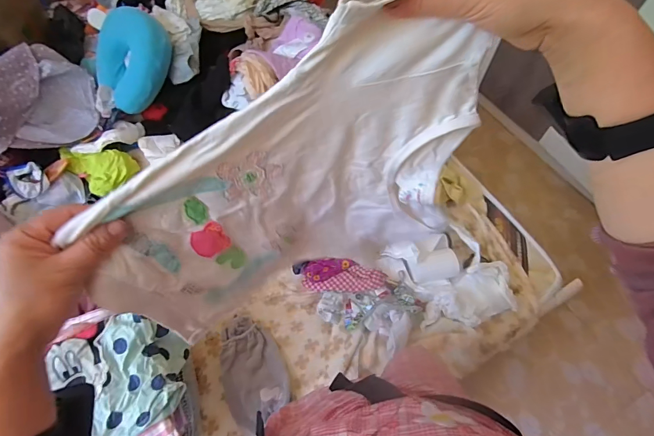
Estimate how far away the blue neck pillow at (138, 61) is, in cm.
109.6
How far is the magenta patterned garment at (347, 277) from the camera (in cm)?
90.5
